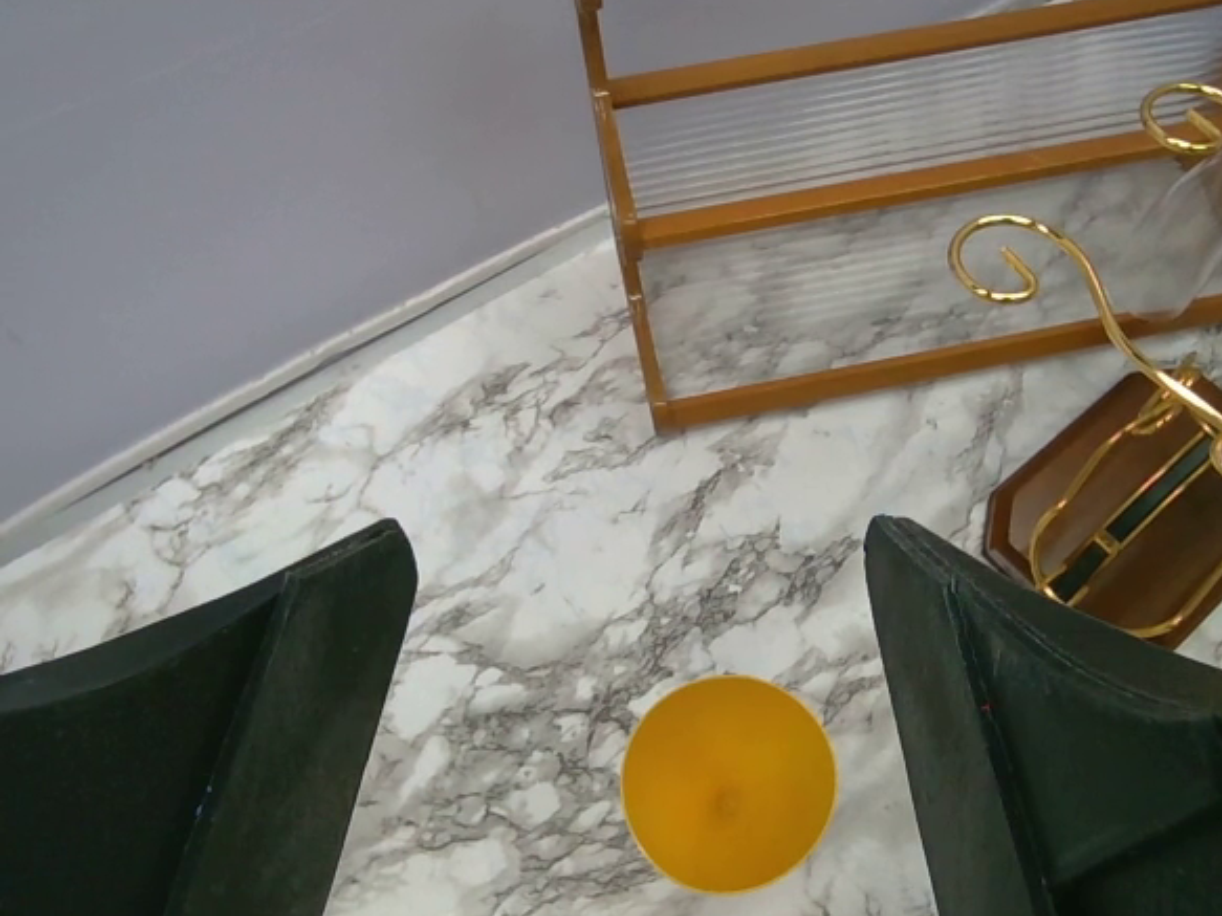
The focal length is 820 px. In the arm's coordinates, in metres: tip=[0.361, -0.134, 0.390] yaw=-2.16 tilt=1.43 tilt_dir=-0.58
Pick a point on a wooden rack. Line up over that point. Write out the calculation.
Wooden rack: at (650, 225)
Where the gripper would land: (691, 775)
Offset right in the picture ≈ -0.016 m
Offset up in the picture ≈ 0.287 m
Picture right, in the arm's axes = (cos(yaw), sin(yaw)) = (cos(-2.16), sin(-2.16)) = (-0.556, -0.831)
Picture up, in the arm's axes = (-sin(yaw), cos(yaw)) = (0.831, -0.556)
Move = offset right · picture right + offset up · picture up = -0.016 · (-0.556, -0.831) + 0.287 · (0.831, -0.556) = (0.247, -0.146) m
Goal = tip + move = (0.361, -0.134) + (0.247, -0.146) = (0.608, -0.280) m
Length of the move = √(0.247² + (-0.146)²) = 0.287 m
Lined up already (within 0.02 m)? 0.287 ≥ 0.02, so no
